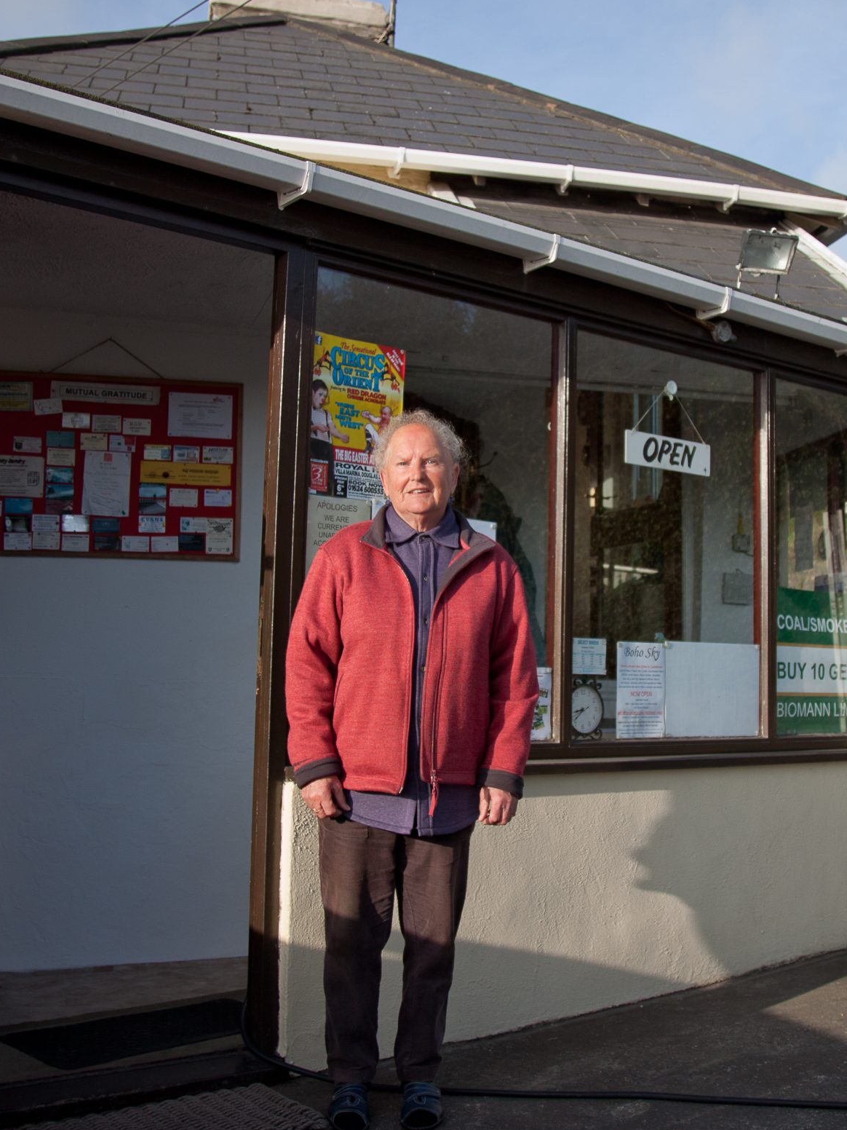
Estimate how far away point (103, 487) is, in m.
5.332
